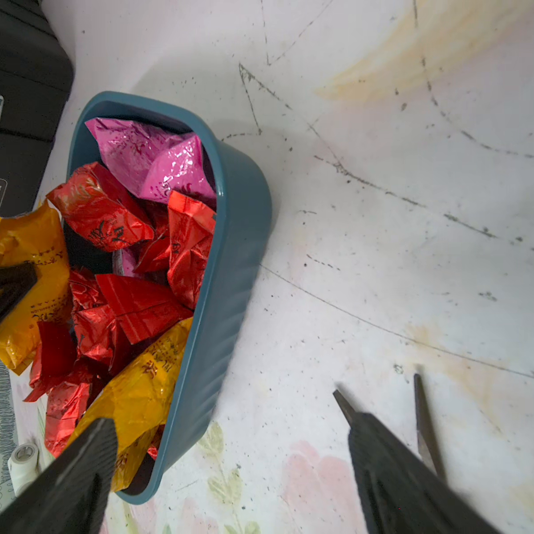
[request] Which side of the yellow-orange packet at pixel column 134, row 399 is its far side from the gripper, left or right, as the camera sees it?
[reply] left
[request] For someone facing the lens head-on, which arm, left or right, would have to reach across their body to touch the yellow-orange packet at pixel column 134, row 399?
[reply] left
